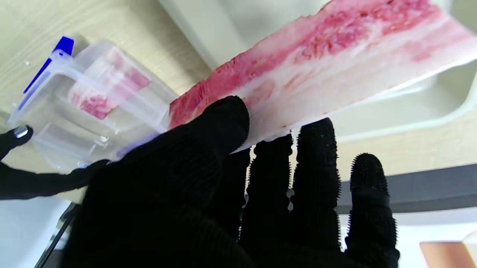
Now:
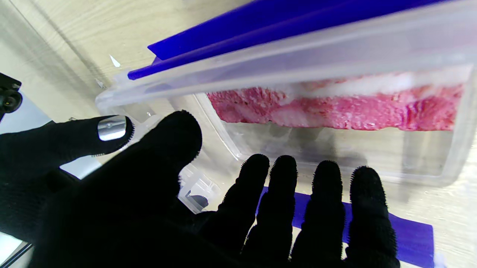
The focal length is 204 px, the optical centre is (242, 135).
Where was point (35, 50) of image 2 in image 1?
out of view
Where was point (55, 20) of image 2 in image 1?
out of view
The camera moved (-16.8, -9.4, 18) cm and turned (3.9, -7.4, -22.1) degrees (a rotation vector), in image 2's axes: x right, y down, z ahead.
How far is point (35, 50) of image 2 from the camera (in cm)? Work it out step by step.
Same point in image 1: out of view, so can't triangulate
Depth ≈ 28.8 cm
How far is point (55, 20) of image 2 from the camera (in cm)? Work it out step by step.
Same point in image 1: out of view, so can't triangulate
Depth ≈ 21.2 cm
